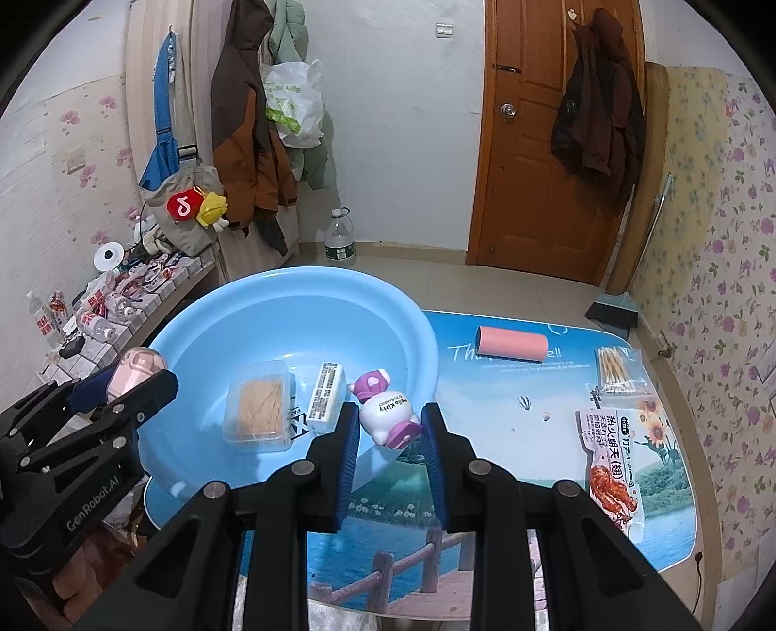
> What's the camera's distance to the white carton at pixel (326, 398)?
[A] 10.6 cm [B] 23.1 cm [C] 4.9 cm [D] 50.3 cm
B
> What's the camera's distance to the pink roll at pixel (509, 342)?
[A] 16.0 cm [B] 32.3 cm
B
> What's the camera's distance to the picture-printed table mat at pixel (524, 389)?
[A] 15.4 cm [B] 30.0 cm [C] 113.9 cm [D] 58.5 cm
B
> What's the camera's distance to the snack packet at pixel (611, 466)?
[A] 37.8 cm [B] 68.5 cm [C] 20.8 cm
C
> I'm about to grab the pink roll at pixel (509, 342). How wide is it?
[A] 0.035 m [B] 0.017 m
A
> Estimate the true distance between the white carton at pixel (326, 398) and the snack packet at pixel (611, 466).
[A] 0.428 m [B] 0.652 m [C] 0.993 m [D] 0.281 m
D
